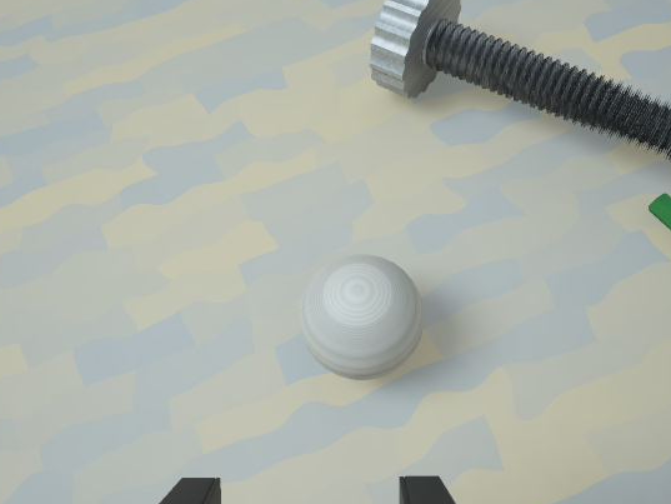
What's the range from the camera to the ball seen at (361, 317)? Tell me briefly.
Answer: About 16.6cm from the camera.
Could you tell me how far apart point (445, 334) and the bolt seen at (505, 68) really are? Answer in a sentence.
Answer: I'd say 10.1cm.
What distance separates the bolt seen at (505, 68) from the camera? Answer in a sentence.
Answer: That's 21.7cm.
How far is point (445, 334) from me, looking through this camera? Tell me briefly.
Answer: 20.1cm.
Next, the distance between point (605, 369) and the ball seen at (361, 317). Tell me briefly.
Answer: Approximately 8.6cm.
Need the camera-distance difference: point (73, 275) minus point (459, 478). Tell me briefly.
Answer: By about 5.0cm.
